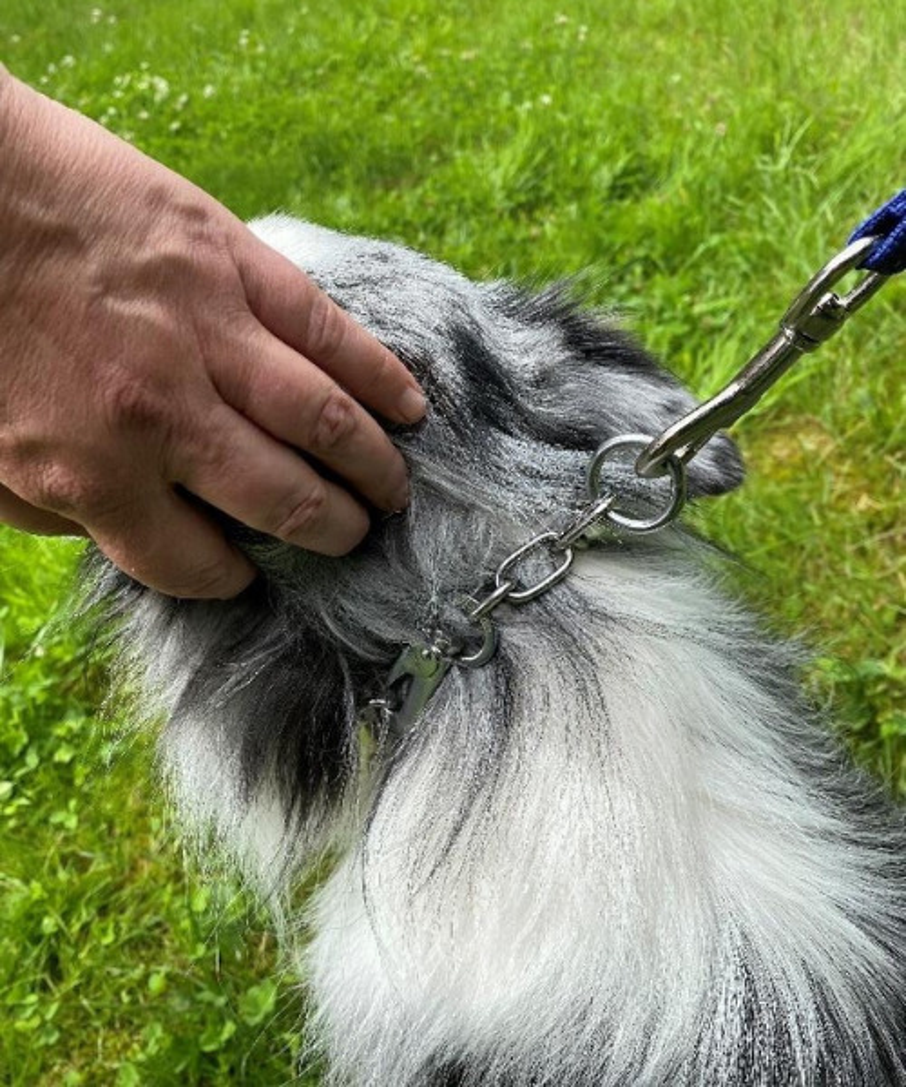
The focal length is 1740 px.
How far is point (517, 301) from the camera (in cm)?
62.2
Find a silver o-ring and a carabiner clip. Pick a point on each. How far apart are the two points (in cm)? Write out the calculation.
Silver o-ring: pixel (671, 470), depth ≈ 54.1 cm
Carabiner clip: pixel (771, 359), depth ≈ 50.8 cm
Difference in the image plane ≈ 4.0 cm
Depth difference = 54.1 - 50.8 = 3.3 cm
Total distance = sqrt(difference in the image plane^2 + depth difference^2) = sqrt(4.0^2 + 3.3^2) = 5.2 cm
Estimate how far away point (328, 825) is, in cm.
62.2
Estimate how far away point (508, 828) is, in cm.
54.9
